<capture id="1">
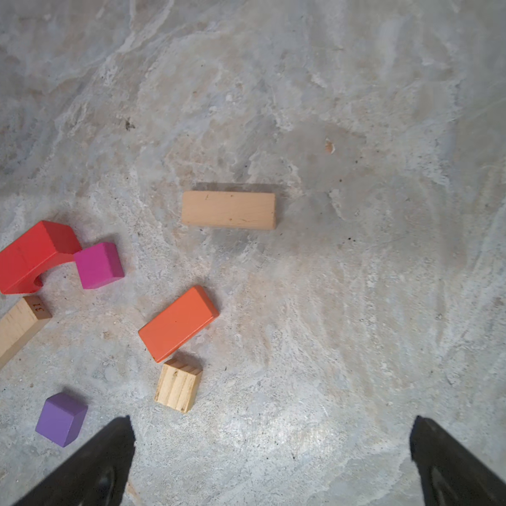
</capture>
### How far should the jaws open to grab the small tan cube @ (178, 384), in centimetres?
Approximately 3.1 cm.

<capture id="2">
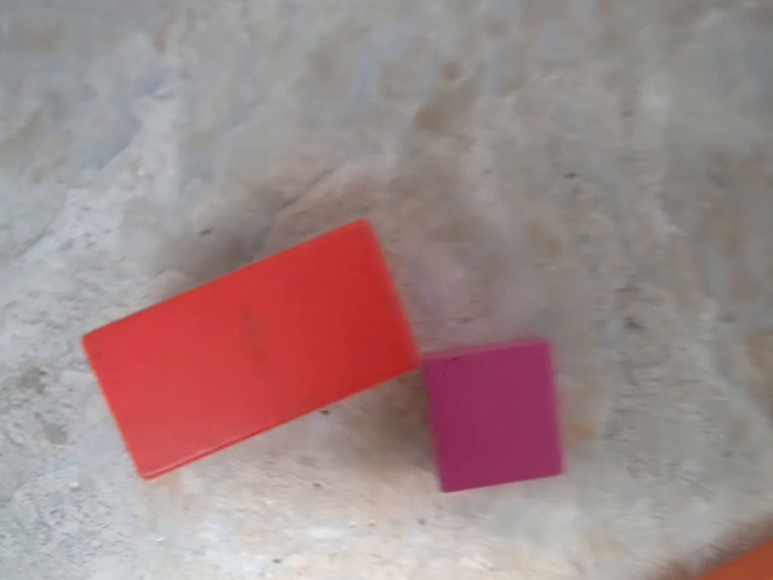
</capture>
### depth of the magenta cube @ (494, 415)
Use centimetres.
Approximately 12.9 cm.

